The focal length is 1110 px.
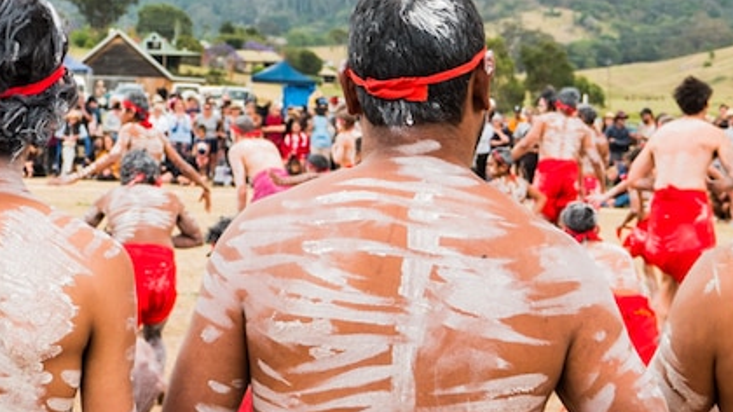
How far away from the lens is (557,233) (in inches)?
79.0

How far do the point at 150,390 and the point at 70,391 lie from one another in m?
4.58

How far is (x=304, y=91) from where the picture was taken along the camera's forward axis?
3826 cm

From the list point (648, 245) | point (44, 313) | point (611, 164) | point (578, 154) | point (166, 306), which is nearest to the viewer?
point (44, 313)

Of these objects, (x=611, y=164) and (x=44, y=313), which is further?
(x=611, y=164)

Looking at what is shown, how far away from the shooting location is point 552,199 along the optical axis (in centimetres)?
1202

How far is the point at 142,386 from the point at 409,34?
16.0ft

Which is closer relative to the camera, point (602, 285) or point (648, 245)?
point (602, 285)

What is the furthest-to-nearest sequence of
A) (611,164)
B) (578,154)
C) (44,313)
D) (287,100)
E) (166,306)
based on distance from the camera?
1. (287,100)
2. (611,164)
3. (578,154)
4. (166,306)
5. (44,313)

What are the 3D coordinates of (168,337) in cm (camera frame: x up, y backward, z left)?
(-103, -856, 154)

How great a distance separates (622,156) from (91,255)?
21216 mm

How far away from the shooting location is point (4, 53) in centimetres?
197

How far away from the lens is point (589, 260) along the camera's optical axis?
6.62 feet

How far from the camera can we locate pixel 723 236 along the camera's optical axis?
54.9ft

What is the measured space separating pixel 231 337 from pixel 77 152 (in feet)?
72.7

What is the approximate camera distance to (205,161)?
75.2 feet

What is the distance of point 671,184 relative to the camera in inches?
330

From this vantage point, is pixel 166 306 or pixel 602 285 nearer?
pixel 602 285

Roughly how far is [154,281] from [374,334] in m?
4.86

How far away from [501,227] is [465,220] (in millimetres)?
65

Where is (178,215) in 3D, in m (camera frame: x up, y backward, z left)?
(-0.06, -6.86, 1.18)

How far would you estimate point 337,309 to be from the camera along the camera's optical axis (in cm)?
190

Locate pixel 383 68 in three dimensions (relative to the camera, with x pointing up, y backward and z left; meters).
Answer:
(0.24, -1.97, -0.03)
